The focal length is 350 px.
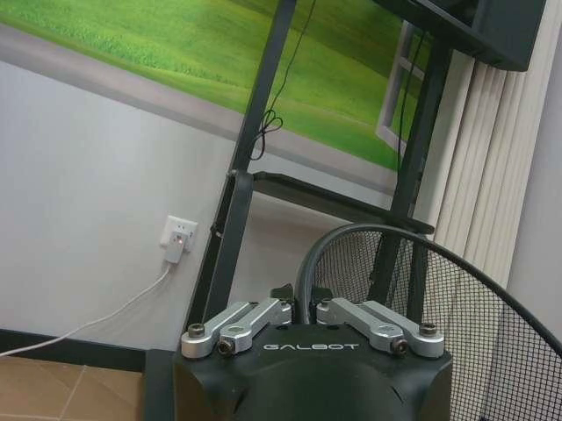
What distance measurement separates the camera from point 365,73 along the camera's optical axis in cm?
112.1

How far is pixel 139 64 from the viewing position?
0.91 m

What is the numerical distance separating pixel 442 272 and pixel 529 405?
1.527 feet

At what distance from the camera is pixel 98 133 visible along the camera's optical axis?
0.89m

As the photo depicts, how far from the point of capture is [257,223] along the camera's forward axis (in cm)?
102.6

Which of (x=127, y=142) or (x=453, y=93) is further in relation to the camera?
(x=453, y=93)

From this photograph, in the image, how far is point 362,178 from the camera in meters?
1.13

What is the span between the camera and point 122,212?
35.86 inches

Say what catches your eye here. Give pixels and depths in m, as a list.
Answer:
- wall socket (182,224): 0.953 m

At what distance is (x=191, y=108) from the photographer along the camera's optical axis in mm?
956

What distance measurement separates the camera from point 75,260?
0.88 meters

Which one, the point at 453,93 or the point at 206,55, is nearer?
the point at 206,55

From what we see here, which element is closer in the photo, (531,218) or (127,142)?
(127,142)

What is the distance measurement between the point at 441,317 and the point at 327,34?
0.95 metres

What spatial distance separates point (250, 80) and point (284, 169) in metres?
0.28

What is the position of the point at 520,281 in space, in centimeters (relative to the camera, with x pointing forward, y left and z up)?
(113.7, -79.1, -22.0)

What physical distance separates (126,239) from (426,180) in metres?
0.93

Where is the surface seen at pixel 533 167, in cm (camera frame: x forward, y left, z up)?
(118.6, -87.1, 16.6)
